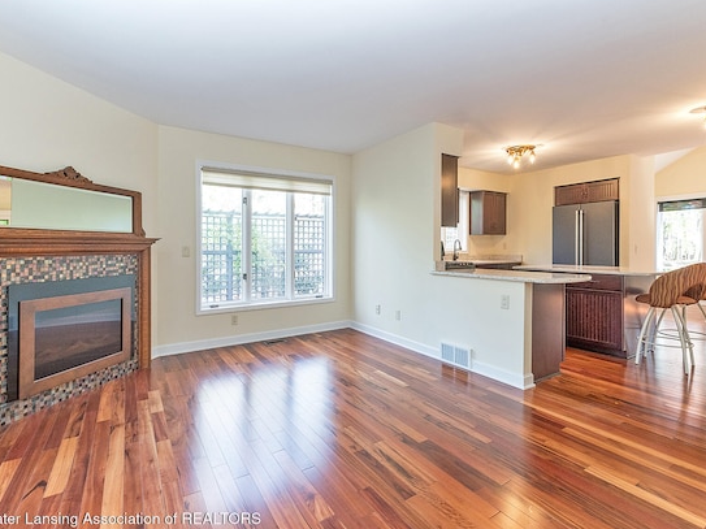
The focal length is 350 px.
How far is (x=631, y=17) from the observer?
2.09m

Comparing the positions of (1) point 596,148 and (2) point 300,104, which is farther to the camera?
(1) point 596,148

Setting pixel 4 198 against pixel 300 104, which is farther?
pixel 300 104

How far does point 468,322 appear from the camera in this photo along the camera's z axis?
3.55 meters

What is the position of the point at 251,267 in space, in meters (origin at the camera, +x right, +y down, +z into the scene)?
(-1.33, 0.03, 4.55)

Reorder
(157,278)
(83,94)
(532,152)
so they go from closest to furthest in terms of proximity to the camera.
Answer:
1. (83,94)
2. (157,278)
3. (532,152)

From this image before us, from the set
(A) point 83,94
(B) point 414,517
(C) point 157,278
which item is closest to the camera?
(B) point 414,517

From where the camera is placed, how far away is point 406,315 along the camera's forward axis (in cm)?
431

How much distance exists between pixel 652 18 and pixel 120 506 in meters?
3.84

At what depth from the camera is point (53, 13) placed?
6.55 ft

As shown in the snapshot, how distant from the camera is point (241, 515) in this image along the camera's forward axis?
61.7 inches

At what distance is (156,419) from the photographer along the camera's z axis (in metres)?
2.44

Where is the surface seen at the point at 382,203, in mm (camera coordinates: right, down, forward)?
(384, -801, 4624)

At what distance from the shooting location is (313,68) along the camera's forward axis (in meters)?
2.63

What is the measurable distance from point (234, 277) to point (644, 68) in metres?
4.40

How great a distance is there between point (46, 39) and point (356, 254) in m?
3.79

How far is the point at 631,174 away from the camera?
5296mm

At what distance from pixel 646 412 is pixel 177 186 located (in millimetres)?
4741

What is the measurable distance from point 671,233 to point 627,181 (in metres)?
3.29

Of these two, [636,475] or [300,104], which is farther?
[300,104]

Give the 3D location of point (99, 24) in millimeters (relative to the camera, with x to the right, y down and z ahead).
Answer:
(-1532, -1450, 2088)

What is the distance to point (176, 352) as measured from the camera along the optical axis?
156 inches

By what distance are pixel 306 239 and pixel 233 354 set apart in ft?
6.06
